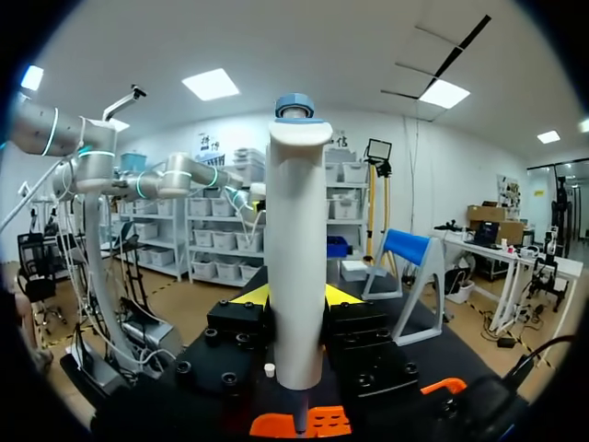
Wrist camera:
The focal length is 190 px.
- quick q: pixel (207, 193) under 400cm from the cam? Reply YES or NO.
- YES
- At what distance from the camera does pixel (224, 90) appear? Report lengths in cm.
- about 203.5cm
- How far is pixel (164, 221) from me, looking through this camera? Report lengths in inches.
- about 114.0in
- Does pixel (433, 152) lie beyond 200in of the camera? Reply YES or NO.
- NO
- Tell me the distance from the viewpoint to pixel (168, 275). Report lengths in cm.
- about 247.1cm
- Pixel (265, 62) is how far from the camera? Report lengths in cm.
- about 160.3cm
